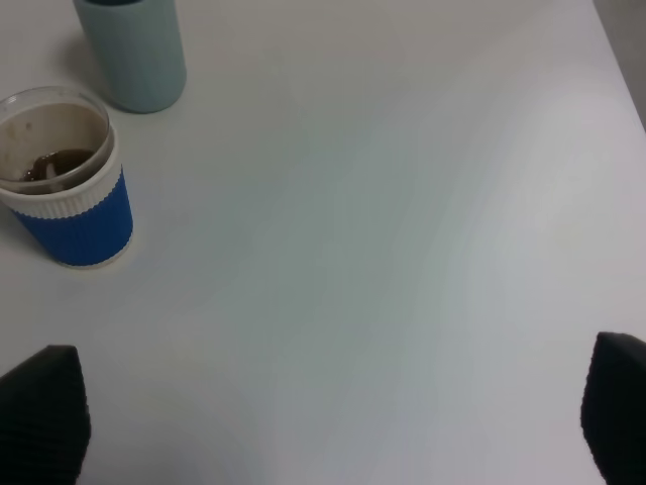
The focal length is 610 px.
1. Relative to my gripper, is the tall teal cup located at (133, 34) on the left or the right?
My answer: left.
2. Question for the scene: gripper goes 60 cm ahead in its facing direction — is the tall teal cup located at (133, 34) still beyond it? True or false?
false
